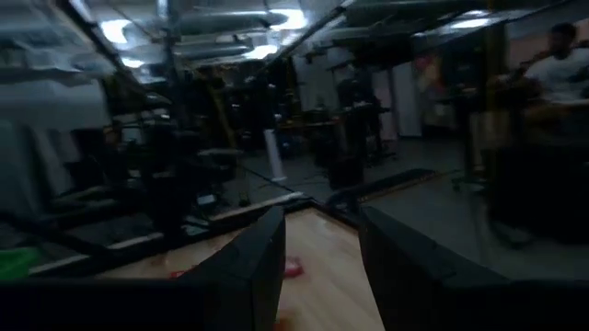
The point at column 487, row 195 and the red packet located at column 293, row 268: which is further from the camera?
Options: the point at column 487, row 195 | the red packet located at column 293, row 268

the point at column 487, row 195

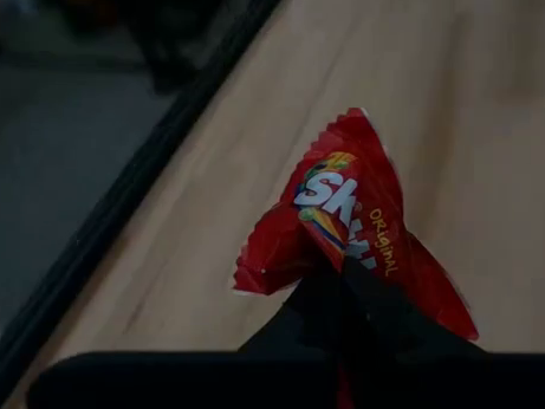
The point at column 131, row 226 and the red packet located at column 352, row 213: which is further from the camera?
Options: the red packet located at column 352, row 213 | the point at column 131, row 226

the point at column 131, row 226

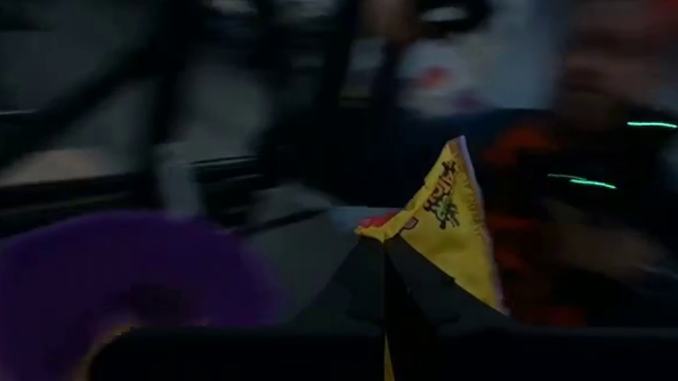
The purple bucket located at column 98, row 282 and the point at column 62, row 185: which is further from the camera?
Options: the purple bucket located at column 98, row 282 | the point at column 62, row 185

the point at column 62, row 185

